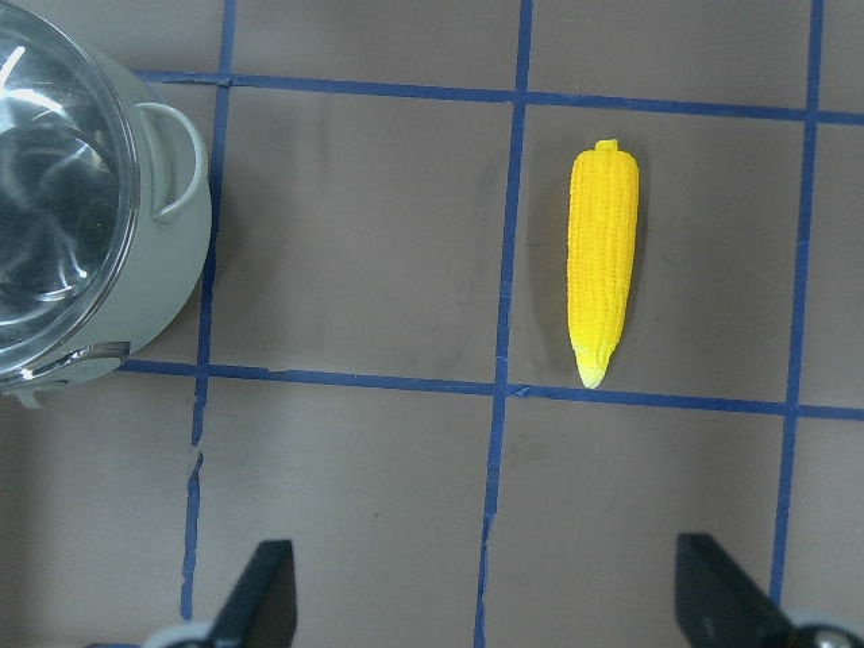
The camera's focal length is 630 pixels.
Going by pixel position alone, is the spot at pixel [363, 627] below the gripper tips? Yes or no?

Yes

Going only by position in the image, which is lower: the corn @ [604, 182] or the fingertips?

The fingertips

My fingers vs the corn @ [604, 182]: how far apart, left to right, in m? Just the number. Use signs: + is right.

+0.111

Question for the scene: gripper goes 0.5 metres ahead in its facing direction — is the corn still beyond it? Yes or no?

No

